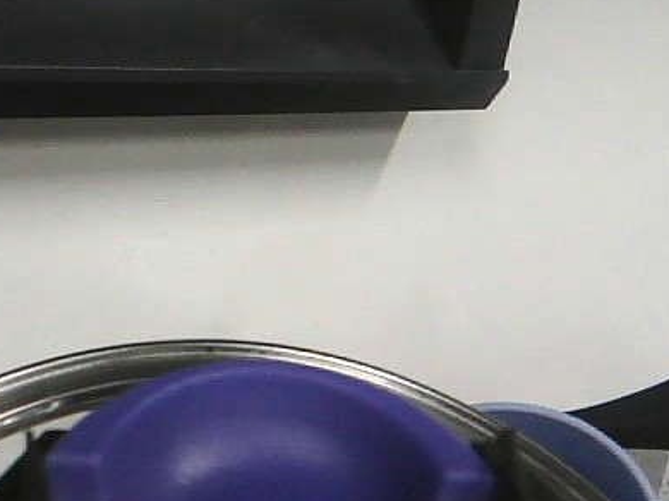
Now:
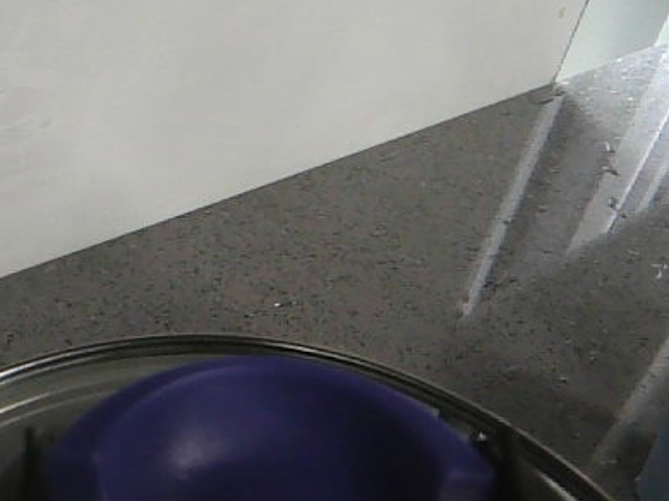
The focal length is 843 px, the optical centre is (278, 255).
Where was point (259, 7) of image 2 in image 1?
[409, 348]
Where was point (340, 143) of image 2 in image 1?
hidden
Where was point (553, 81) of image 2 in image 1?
out of view
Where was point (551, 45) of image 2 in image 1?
out of view
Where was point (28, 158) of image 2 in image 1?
hidden
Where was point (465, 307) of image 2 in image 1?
out of view
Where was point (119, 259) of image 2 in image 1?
out of view
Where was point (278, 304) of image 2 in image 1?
out of view
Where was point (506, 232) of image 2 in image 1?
out of view
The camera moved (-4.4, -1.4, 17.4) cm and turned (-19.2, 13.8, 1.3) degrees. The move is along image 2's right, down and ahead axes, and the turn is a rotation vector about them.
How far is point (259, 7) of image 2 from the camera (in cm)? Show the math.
In image 1: (409, 348)
Lens distortion: small
Corrected for the turn = (409, 348) rotated by (19.2, -13.8, -1.3) degrees = (202, 60)
Parallax in x = 202 − 259 = -57 px
Pixels from centre = 202 − 278 = -76 px
Depth = (focal length × move right − pixels from centre × move ahead) ÷ parallax = (843 × (-4.4) − (-76) × 17.4) ÷ (-57) = (-3709.2 − (-1322.4)) ÷ (-57) = -2386.8 ÷ (-57) = 41.9 cm
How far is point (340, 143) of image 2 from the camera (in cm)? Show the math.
In image 1: hidden, so can't triangulate
Depth ≈ 53.8 cm
